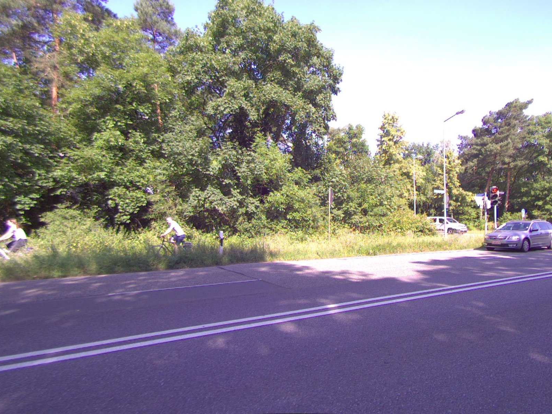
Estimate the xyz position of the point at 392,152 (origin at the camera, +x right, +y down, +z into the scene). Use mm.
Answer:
(12997, -5829, 36965)

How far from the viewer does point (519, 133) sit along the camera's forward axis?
4233 cm

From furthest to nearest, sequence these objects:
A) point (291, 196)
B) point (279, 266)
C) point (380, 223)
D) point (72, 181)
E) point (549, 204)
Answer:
point (549, 204)
point (380, 223)
point (291, 196)
point (72, 181)
point (279, 266)

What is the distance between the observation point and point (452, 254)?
494 inches

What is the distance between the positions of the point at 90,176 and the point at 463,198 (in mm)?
42898

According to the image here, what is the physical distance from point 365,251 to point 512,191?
2038 inches

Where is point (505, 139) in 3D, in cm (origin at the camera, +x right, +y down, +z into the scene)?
(2844, -805, 4035)

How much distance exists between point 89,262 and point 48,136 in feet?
39.3

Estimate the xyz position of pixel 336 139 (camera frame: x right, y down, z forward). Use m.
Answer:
(6.46, -6.80, 35.63)

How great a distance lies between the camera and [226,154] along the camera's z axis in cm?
1573

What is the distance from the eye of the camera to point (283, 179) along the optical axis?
18470 mm

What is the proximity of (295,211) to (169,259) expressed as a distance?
29.1ft

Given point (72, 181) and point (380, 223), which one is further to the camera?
point (380, 223)

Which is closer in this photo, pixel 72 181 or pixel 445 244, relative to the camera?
pixel 72 181

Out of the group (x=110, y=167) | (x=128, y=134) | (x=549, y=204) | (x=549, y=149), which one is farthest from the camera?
(x=549, y=149)

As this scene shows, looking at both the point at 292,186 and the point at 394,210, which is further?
the point at 394,210

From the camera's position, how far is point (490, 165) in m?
45.3

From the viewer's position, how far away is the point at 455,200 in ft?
141

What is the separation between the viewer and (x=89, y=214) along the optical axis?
625 inches

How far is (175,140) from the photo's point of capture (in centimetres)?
1540

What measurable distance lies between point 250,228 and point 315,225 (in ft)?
14.3

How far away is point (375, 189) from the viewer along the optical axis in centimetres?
2225

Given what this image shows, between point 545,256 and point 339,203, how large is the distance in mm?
11543
